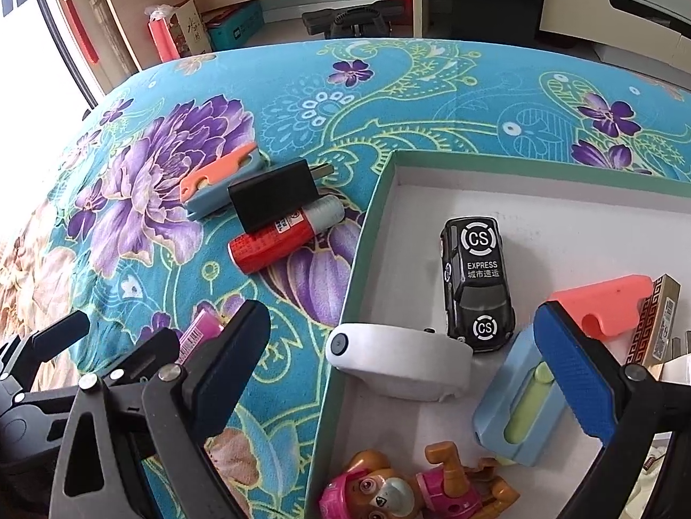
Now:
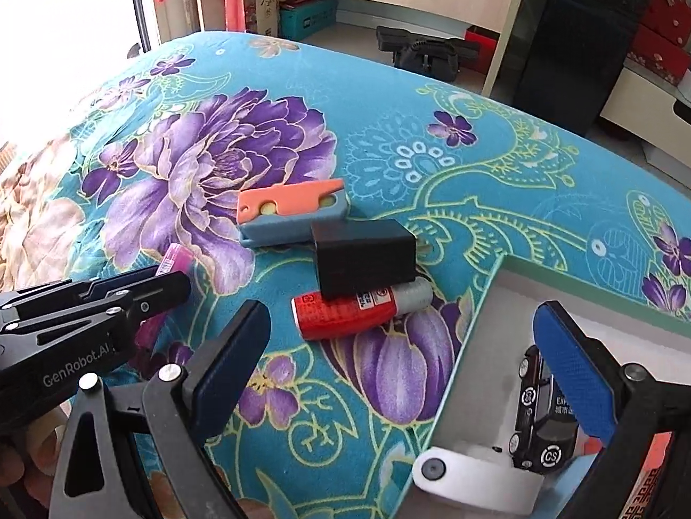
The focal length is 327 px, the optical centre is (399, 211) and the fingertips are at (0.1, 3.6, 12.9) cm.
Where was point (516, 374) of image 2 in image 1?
[438, 257]
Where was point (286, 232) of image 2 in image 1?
[218, 196]
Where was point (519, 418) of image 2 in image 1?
[446, 297]
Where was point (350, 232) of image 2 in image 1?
[257, 174]
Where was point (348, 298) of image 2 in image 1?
[269, 228]
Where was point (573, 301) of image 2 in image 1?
[483, 178]
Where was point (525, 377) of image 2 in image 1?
[444, 256]
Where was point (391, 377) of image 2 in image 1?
[322, 287]
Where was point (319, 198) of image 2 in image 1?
[239, 161]
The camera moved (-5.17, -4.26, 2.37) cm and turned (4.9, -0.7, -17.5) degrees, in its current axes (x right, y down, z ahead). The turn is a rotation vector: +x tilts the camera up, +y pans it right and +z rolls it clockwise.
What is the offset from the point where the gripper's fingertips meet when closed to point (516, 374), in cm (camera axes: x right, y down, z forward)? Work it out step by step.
Match in image 1: (438, 257)
Lens distortion: too large to triangulate
Estimated depth ~ 15.8 cm
Right of the camera ~ 6.5 cm
Down from the camera ~ 9.0 cm
From the fingertips = (right, down, depth) - fingertips = (6.5, 9.0, 15.8) - (0.1, 3.6, 12.9) = (6.4, 5.4, 2.9) cm
Between the fingers? no
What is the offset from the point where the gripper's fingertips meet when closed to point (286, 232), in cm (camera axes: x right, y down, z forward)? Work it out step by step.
Match in image 1: (218, 196)
Lens distortion: too large to triangulate
Estimated depth ~ 18.5 cm
Right of the camera ~ -6.6 cm
Down from the camera ~ 1.2 cm
From the fingertips = (right, down, depth) - fingertips = (-6.6, 1.2, 18.5) - (0.1, 3.6, 12.9) = (-6.7, -2.4, 5.6) cm
Between the fingers? no
